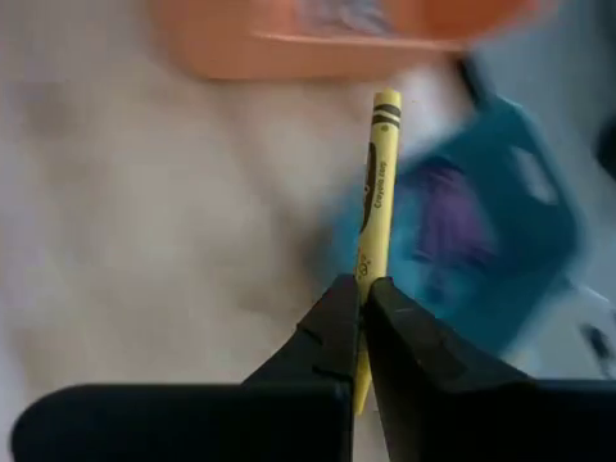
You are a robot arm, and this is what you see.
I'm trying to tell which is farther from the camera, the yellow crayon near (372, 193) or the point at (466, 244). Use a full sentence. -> Of the yellow crayon near (372, 193) and the point at (466, 244), the one sitting further away is the point at (466, 244).
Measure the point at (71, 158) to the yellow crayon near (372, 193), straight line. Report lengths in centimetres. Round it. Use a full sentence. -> The distance separating the point at (71, 158) and the yellow crayon near (372, 193) is roughly 21 centimetres.
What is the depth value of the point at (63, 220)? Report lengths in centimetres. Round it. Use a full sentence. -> From the lens, the point at (63, 220) is about 24 centimetres away.
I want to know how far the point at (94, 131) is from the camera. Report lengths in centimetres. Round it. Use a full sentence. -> The distance from the camera to the point at (94, 131) is 25 centimetres.
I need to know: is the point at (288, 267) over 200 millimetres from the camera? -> Yes.
